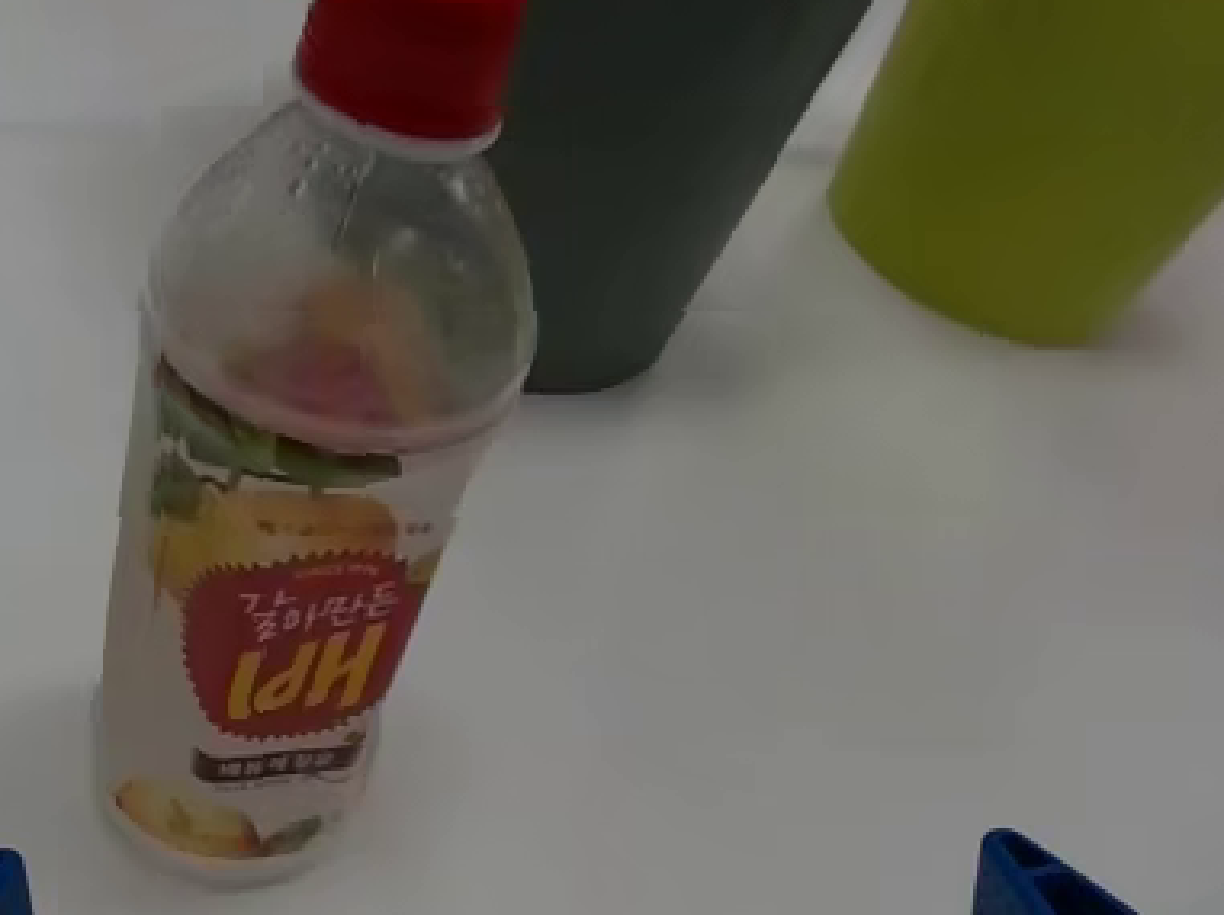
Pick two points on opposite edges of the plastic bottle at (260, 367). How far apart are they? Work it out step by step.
Actual size: about 6.1 cm
Edges: (141, 319), (480, 457)
Apparent size = sqrt((480 - 141)^2 + (457 - 319)^2) = 366 px
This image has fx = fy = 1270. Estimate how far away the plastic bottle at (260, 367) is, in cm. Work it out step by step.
Distance = focal length * actual size / apparent size = 1270 * 6.1 / 366 = 21.2 cm
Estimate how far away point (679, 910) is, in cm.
32.5
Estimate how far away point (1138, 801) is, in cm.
40.3
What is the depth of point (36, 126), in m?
0.48
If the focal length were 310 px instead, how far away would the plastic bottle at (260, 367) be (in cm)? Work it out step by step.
Distance = focal length * actual size / apparent size = 310 * 6.1 / 366 = 5.2 cm
